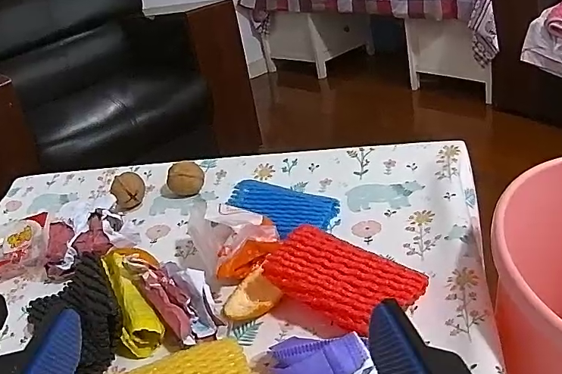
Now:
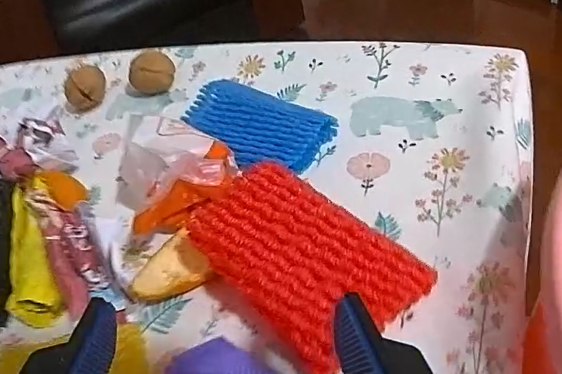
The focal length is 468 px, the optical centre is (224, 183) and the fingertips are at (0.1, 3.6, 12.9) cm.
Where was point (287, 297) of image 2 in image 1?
[340, 298]
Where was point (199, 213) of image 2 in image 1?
[267, 259]
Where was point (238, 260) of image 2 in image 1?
[304, 281]
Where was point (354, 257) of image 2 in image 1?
[375, 272]
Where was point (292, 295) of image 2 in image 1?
[343, 296]
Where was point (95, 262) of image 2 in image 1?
[192, 299]
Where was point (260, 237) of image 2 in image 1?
[314, 267]
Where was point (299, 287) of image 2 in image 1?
[346, 292]
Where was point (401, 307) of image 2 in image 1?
[411, 298]
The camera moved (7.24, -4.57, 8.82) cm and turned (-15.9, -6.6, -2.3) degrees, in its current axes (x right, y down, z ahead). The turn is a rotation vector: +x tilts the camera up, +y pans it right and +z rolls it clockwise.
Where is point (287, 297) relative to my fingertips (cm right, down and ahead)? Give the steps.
Match in image 1: (340, 298)
Lens distortion: small
Without the rotation = (340, 298) rotated by (15.9, 6.6, 2.3) degrees = (393, 173)
Parallax in y = 173 − 297 = -124 px
Pixels from centre = 173 − 183 = -10 px
Depth = (focal length × move down − pixels from centre × move ahead) / parallax = (468 × (-4.57) − (-10) × 8.82) / (-124) = (-2138.76 − (-88.2)) / (-124) = -2050.56 / (-124) = 16.5 cm
Right of the camera = (x − centre x) × depth / focal length = (287 − 224) × 16.5 / 468 = 2.2 cm
Down from the camera = (y − centre y) × depth / focal length = (297 − 183) × 16.5 / 468 = 4.0 cm
From the fingertips = (right, down, depth) − fingertips = (2.2, 4.0, 16.5) − (0.1, 3.6, 12.9) = (2.1, 0.4, 3.6) cm
Between the fingers? no
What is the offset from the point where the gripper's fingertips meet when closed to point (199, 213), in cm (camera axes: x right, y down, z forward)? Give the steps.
Match in image 1: (267, 259)
Lens distortion: small
Without the rotation = (267, 259) rotated by (15.9, 6.6, 2.3) degrees = (322, 131)
Parallax in x = 322 − 199 = 123 px
Pixels from centre = 322 − 224 = 98 px
Depth = (focal length × move right − pixels from centre × move ahead) / parallax = (468 × 7.24 − 98 × 8.82) / 123 = (3388.32 − 864.36) / 123 = 2523.96 / 123 = 20.5 cm
Right of the camera = (x − centre x) × depth / focal length = (199 − 224) × 20.5 / 468 = -1.1 cm
Down from the camera = (y − centre y) × depth / focal length = (213 − 183) × 20.5 / 468 = 1.3 cm
From the fingertips = (right, down, depth) − fingertips = (-1.1, 1.3, 20.5) − (0.1, 3.6, 12.9) = (-1.2, -2.3, 7.6) cm
Between the fingers? no
